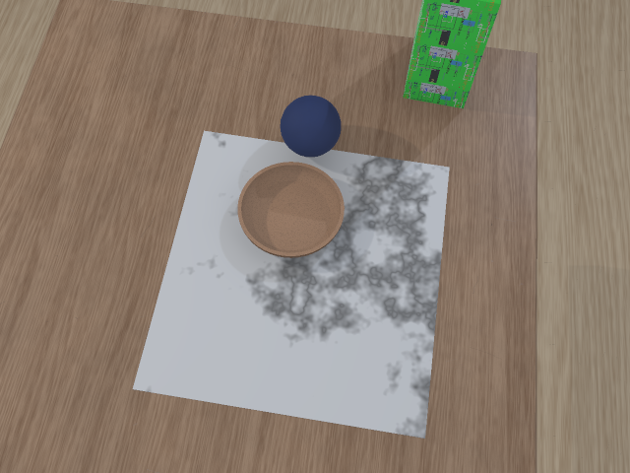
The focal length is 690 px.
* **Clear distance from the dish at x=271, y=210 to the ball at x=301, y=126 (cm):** 0.7
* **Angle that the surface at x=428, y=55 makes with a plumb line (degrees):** 0
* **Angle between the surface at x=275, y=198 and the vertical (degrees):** 90
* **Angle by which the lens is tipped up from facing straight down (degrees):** 26
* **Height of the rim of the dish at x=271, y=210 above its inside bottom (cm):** 1.4
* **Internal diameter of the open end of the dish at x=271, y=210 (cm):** 8.9
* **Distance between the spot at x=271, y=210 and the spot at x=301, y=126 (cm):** 8.1
